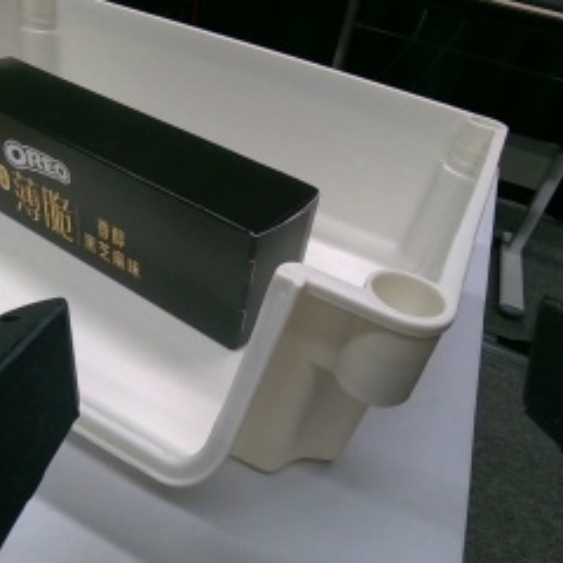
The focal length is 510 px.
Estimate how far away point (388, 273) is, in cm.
11.1
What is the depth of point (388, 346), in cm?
10.3
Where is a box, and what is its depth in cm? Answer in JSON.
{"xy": [123, 195], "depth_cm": 19.1}
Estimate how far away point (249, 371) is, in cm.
11.1
